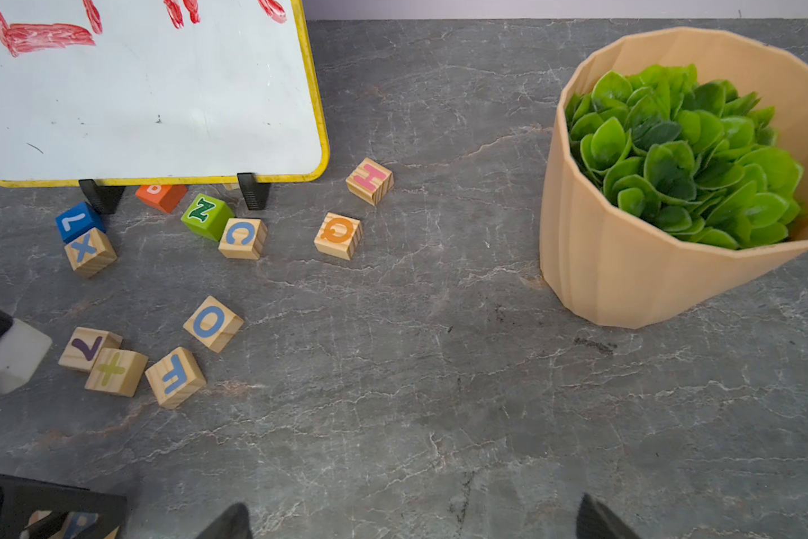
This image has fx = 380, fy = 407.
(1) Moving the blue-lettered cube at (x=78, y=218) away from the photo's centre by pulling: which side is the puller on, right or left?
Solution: left
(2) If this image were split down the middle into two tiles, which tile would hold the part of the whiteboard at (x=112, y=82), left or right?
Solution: left
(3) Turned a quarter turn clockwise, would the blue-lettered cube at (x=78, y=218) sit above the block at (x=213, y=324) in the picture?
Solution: yes
